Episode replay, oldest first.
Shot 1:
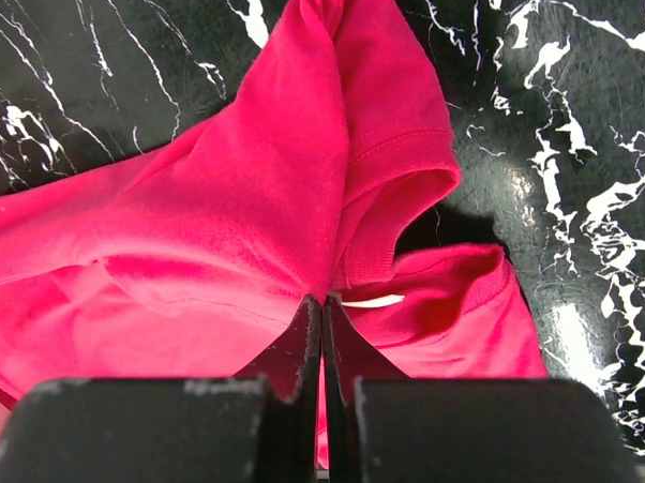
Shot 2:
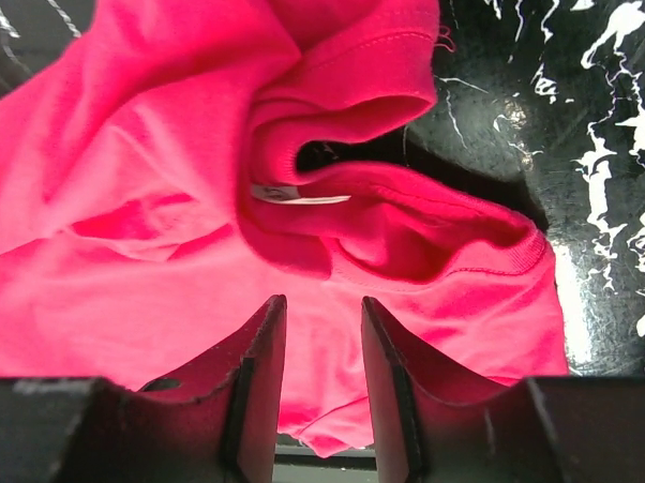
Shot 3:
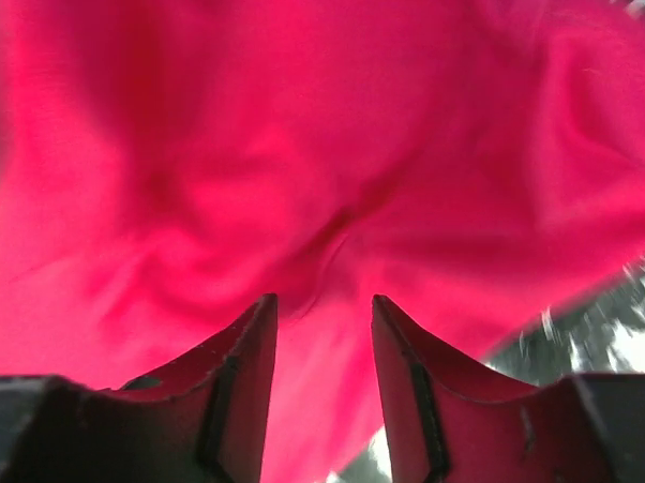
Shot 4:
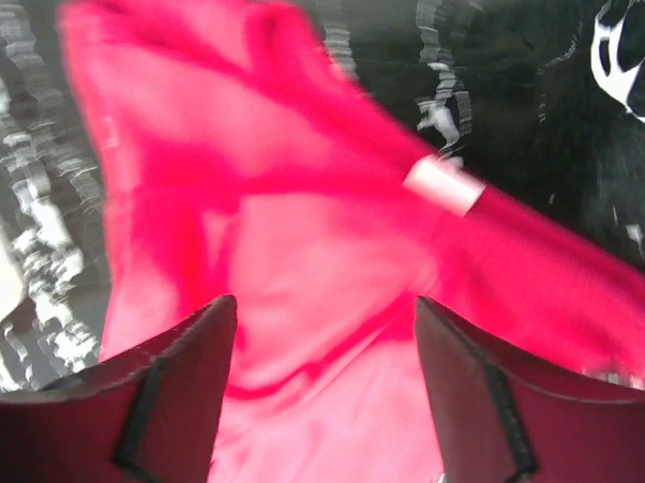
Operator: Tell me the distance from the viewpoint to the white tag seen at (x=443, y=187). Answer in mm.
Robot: about 156 mm
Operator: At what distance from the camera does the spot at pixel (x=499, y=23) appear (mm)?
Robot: about 146 mm
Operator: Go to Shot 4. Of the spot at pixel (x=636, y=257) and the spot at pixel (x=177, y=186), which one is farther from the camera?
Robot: the spot at pixel (x=177, y=186)
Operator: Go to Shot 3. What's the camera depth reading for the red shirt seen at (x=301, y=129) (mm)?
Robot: about 138 mm
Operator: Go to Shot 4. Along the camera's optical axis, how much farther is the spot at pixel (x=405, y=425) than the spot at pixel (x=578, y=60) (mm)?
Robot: about 69 mm
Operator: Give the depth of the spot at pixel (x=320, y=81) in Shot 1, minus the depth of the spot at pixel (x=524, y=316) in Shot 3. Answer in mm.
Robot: 30 mm
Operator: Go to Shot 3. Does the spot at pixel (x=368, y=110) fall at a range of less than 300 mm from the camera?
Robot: yes
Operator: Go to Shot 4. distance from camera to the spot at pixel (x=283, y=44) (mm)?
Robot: about 170 mm
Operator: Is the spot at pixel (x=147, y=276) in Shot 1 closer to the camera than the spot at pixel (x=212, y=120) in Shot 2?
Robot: no
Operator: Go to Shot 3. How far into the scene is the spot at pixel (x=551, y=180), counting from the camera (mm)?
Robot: about 128 mm
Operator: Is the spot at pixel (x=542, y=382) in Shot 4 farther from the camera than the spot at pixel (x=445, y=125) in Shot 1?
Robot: no
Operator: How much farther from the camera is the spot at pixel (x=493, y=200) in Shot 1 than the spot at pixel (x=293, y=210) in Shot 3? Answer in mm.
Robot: 72 mm
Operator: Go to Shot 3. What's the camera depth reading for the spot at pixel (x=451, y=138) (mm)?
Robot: about 134 mm
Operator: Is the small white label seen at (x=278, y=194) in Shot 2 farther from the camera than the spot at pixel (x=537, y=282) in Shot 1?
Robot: no
